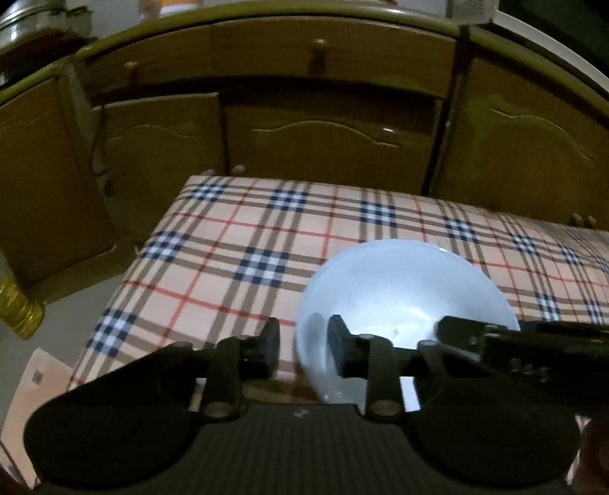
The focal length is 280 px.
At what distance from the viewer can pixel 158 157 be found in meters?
0.535

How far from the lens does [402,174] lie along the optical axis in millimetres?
479

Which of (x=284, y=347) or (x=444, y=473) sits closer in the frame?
(x=444, y=473)

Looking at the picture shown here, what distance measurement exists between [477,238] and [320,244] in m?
0.191

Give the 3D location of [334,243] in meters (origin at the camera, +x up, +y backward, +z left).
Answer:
(0.015, -0.272, -0.029)

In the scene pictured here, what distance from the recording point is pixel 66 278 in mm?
683

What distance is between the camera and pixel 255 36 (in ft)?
1.094

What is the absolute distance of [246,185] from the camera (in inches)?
13.40

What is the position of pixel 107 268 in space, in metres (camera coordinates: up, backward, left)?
(-0.028, -0.763, 0.638)

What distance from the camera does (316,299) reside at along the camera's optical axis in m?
0.163

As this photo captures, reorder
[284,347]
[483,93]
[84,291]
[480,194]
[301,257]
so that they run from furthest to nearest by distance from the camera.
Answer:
[84,291], [480,194], [483,93], [301,257], [284,347]

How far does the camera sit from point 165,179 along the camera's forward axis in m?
0.574

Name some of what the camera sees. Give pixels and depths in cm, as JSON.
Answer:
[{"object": "plaid tablecloth", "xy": [244, 244], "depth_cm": 26.6}, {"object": "white bowl", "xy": [403, 289], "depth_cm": 18.4}]

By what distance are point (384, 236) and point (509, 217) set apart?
0.746ft

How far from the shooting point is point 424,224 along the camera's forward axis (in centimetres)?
30.2

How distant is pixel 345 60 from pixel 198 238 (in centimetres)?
32.7

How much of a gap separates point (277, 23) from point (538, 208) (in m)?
0.587

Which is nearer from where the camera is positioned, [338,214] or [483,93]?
[338,214]
